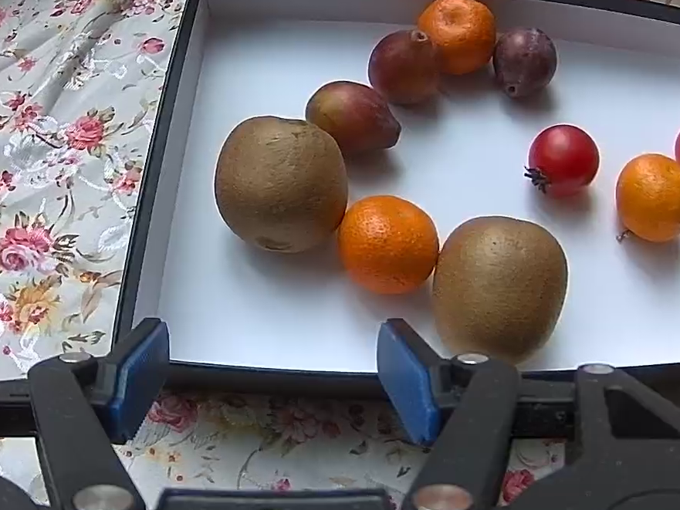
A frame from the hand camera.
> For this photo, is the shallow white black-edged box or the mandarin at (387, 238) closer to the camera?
Closer: the mandarin
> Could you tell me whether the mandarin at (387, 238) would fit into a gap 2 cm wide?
No.
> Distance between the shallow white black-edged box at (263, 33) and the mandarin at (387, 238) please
Around 15.5 cm, point to point.
